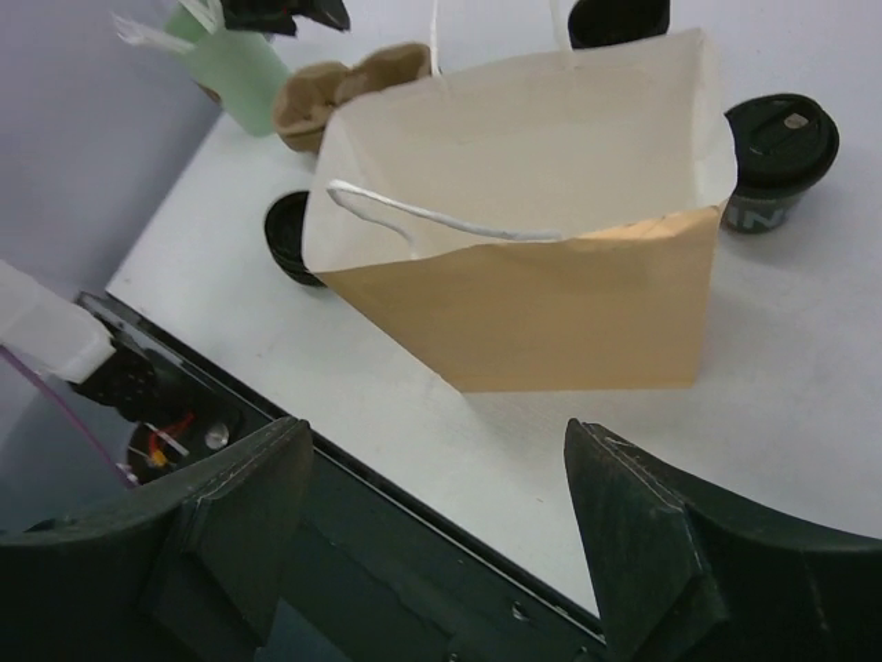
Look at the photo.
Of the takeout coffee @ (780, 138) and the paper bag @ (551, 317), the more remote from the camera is the takeout coffee.
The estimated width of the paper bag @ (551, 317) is 216 millimeters.
